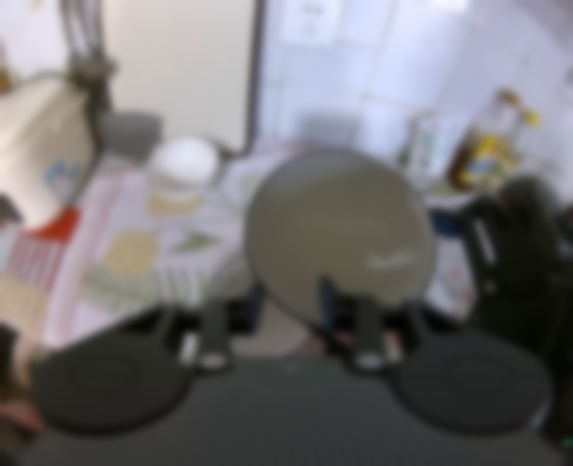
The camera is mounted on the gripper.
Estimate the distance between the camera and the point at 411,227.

Roughly 16.9 centimetres

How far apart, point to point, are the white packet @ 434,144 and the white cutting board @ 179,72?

Roughly 47.9 centimetres

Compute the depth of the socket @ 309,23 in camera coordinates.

Roughly 32.0 centimetres

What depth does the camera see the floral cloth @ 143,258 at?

Roughly 34.5 centimetres

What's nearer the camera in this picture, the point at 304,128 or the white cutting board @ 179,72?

The white cutting board @ 179,72

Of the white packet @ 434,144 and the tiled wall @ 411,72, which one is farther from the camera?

The white packet

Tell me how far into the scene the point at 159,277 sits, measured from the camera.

Roughly 33.4 centimetres

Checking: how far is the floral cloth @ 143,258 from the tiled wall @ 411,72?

Roughly 52.9 centimetres

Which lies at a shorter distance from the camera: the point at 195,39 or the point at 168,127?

The point at 195,39

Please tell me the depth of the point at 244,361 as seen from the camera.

Roughly 6.1 centimetres

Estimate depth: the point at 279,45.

Roughly 35.8 centimetres

